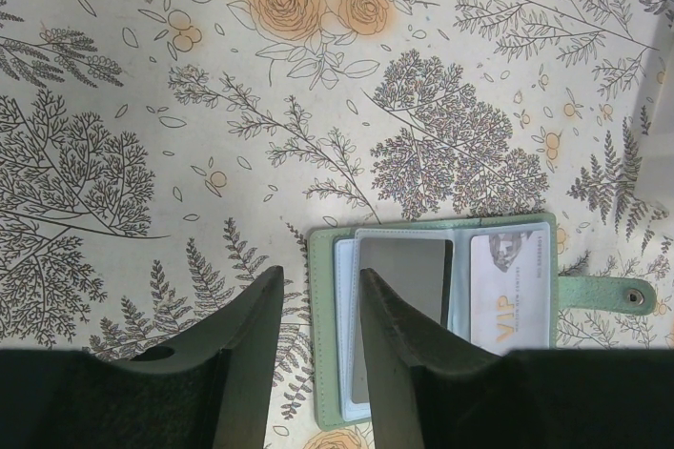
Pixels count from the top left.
If the image gets a direction arrow showing which way the gripper must move to reach the white VIP card at (509, 273), does it point right or left?

Right

If you push the white VIP card at (509, 273) toward the centre of the photo, on which side of it are you, left or right?

Right

